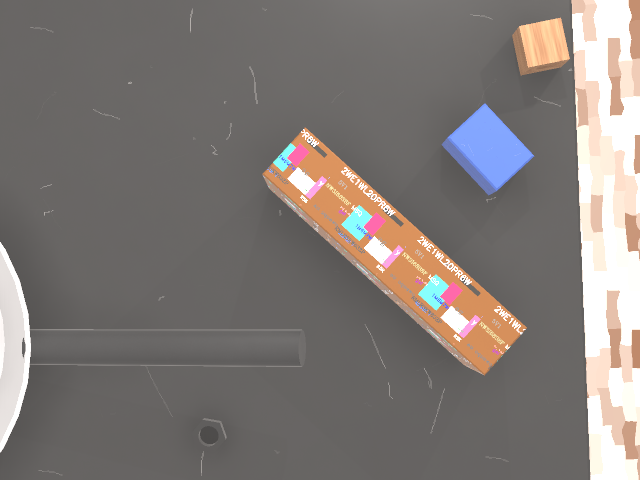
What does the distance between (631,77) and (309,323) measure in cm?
101.7

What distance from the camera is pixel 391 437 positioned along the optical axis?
2.435 feet

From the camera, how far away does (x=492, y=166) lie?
28.12 inches

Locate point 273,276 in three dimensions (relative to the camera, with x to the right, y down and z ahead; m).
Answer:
(-0.030, 0.024, 0.747)

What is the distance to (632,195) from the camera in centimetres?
160.8

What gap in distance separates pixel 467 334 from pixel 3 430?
288 millimetres

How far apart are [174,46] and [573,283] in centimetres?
30.2

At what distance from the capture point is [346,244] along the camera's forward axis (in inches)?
25.74

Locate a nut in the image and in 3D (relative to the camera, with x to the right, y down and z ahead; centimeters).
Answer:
[199, 441], at (-7.7, 12.8, 73.2)

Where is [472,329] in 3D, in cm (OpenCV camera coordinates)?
(8.6, 5.1, 65.2)

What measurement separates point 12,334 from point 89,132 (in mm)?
139

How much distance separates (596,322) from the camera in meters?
1.600

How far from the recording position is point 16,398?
27.60 inches

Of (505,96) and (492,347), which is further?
(505,96)

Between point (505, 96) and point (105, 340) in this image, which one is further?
point (505, 96)

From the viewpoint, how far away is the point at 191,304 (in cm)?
74.6

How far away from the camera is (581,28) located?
161.8cm

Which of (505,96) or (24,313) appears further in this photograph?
(505,96)
